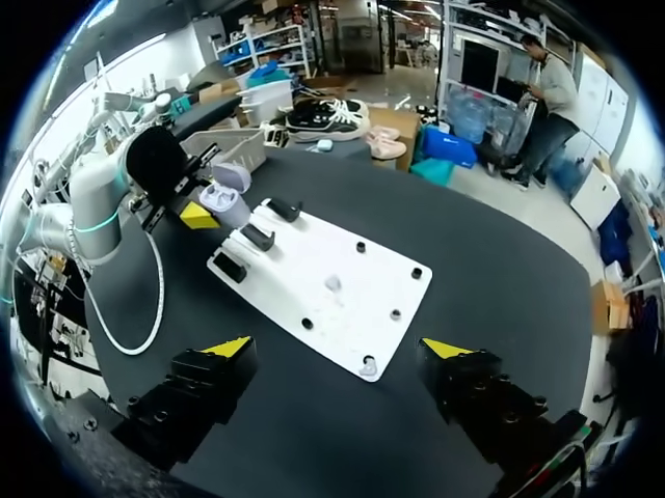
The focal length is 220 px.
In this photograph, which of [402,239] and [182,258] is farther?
[182,258]

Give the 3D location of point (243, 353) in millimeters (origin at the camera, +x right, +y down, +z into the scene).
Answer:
(-40, 40, 83)

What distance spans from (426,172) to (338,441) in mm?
1197

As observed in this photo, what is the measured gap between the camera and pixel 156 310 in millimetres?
277

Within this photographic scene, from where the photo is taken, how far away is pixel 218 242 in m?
0.337

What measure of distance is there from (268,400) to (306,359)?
0.070m

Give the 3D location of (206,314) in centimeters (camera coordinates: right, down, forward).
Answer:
(-18.8, 7.9, 26.9)

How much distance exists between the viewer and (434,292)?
25.8 centimetres

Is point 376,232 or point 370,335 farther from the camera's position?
point 376,232

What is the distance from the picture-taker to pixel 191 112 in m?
1.123

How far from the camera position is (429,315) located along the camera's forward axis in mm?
243

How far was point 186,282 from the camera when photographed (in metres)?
0.301

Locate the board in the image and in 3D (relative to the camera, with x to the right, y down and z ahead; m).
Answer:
[343, 311], at (0.007, 0.060, 0.250)

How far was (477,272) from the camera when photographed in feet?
0.870

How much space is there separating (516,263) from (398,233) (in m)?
0.207

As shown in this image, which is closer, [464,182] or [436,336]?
[436,336]

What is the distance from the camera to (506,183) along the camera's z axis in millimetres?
1461

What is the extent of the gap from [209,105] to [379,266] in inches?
67.62
